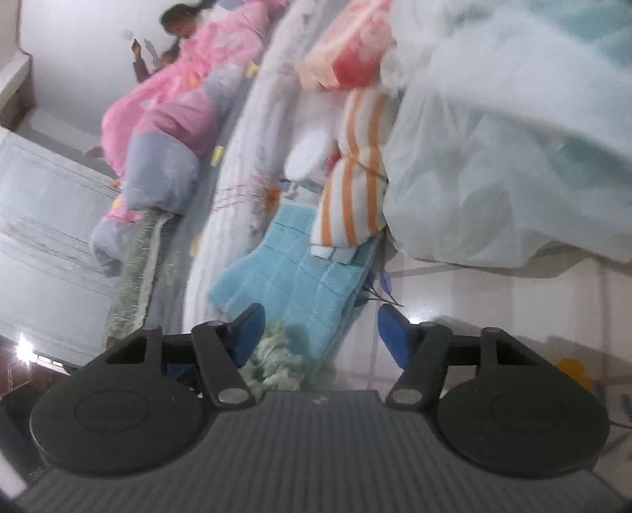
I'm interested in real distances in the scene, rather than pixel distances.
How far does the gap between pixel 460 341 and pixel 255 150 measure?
33.5cm

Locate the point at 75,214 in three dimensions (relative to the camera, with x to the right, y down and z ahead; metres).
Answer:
(-2.206, -0.240, 1.940)

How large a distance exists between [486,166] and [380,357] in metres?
0.140

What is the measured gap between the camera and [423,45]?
0.360ft

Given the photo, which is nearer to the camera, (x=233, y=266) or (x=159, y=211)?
(x=233, y=266)

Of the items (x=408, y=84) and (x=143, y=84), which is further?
(x=143, y=84)

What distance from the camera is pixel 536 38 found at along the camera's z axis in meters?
0.061

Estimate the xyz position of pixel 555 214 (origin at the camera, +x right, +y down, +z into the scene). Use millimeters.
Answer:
(85, -10, 84)

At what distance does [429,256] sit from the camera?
6.49 inches

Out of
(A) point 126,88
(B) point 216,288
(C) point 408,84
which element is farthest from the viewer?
(A) point 126,88

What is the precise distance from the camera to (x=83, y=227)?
6.514 ft

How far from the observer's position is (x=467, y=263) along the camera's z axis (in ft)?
0.466

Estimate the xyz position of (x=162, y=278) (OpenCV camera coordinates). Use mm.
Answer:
(-317, 73, 518)

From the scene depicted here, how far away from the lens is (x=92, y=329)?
1.898 metres

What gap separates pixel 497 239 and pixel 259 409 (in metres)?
0.120

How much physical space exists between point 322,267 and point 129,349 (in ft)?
0.559

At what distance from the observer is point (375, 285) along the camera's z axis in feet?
0.701

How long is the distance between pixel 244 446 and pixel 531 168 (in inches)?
4.58

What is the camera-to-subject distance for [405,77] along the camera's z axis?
143 millimetres

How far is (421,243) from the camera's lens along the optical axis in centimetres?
15.7

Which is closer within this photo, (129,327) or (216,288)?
(216,288)

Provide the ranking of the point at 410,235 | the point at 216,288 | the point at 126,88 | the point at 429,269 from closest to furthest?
the point at 410,235 → the point at 429,269 → the point at 216,288 → the point at 126,88

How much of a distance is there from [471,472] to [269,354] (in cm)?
19.5
